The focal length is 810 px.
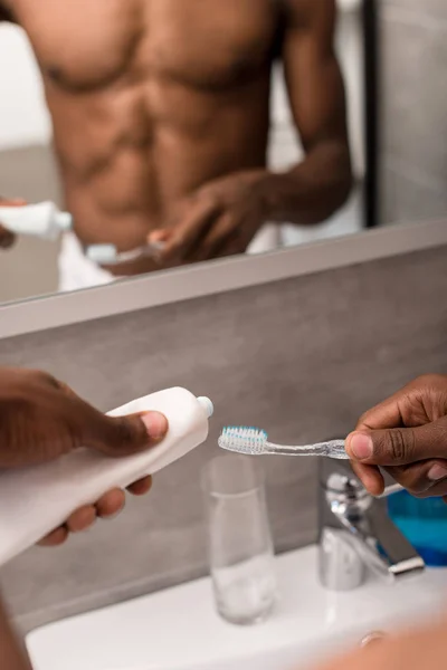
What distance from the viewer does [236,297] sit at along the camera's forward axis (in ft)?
2.50

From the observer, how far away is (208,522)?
2.55 feet

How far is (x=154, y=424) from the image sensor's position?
0.56 meters

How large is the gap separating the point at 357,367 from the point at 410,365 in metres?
0.06

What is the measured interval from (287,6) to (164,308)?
29 centimetres

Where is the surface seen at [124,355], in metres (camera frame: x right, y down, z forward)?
(-0.09, 0.02, 0.74)

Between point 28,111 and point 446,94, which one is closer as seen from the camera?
point 28,111

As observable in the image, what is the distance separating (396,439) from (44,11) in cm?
43

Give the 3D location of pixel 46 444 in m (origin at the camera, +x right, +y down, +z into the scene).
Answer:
(-0.11, 0.07, 0.52)

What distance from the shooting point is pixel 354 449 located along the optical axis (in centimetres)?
56

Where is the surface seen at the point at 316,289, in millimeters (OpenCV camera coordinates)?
(91, -44, 789)

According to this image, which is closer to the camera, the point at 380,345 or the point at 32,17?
the point at 32,17

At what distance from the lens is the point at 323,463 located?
0.78 m

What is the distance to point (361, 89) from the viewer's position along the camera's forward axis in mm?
749

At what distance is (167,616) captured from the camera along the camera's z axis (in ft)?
2.60

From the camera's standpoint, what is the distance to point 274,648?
2.42 feet

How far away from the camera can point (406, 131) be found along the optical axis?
78 centimetres

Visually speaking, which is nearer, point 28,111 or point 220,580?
point 28,111

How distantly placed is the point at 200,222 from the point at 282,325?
0.13 metres

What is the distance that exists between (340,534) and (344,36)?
1.53 feet

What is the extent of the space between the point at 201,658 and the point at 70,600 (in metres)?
0.15
